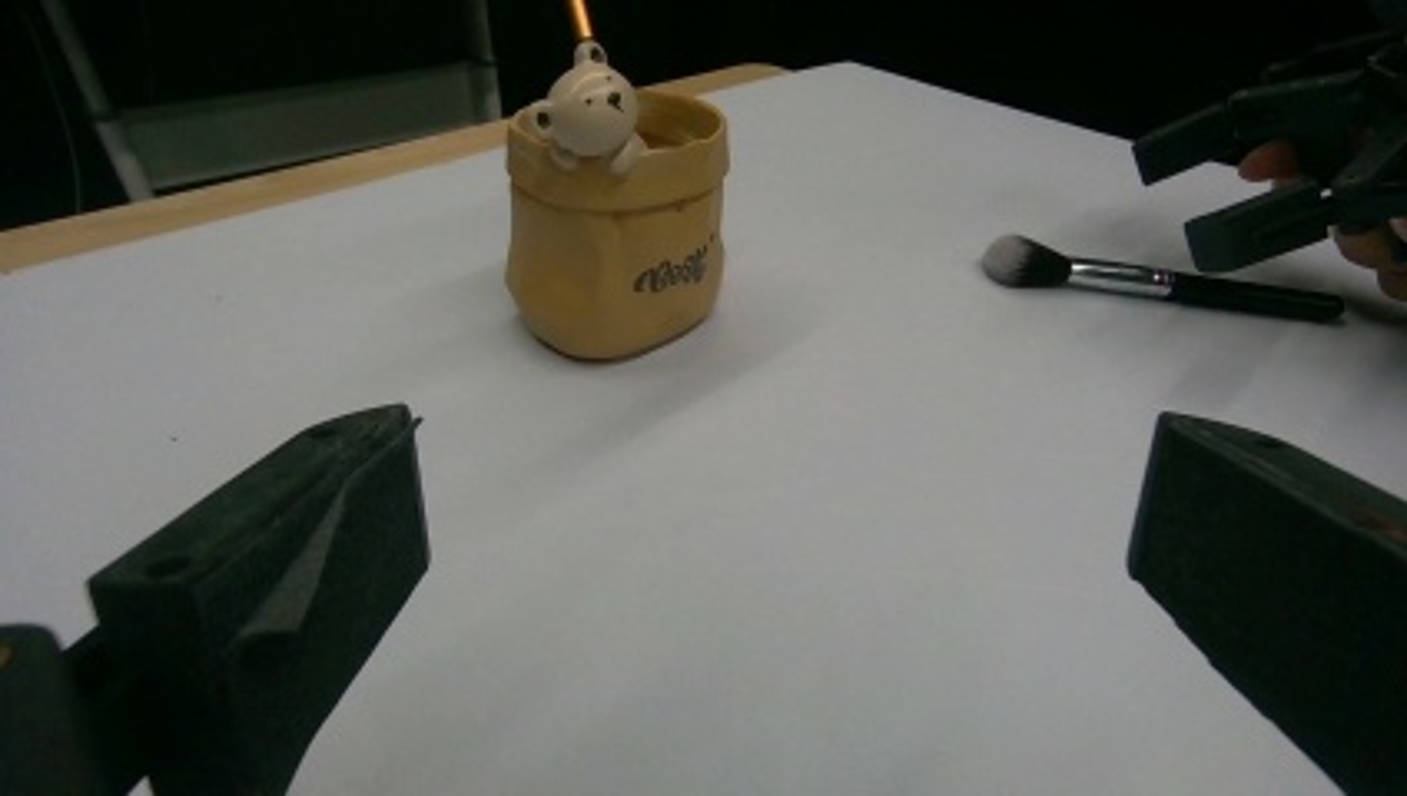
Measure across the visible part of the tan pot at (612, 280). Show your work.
Physical size ≈ 7.4 cm
Edge pixels: (513, 221), (719, 226)
Size in the image = sqrt((719 - 513)^2 + (226 - 221)^2) = 206 px
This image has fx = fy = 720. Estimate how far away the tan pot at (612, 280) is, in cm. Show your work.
Distance = focal length * physical size / size in the image = 720 * 7.4 / 206 = 25.9 cm
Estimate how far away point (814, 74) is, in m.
0.61
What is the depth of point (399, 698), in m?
0.17
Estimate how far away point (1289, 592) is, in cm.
6.8
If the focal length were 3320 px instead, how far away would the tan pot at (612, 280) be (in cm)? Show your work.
Distance = focal length * physical size / size in the image = 3320 * 7.4 / 206 = 119.3 cm
